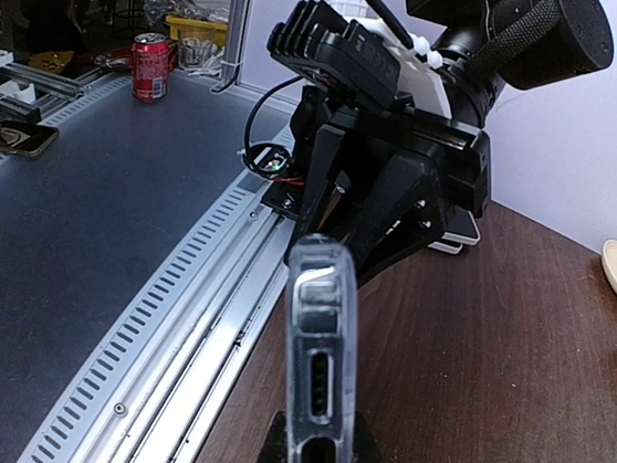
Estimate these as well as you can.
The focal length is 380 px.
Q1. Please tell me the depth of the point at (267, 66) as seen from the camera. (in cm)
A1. approx. 67.8 centimeters

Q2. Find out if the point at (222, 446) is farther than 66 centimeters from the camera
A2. nope

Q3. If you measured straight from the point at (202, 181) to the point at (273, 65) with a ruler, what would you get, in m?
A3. approx. 0.327 meters

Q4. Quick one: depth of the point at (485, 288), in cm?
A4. approx. 46.2 centimeters

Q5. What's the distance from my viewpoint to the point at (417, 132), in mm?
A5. approx. 174 millimeters

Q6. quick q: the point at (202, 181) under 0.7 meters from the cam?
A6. yep

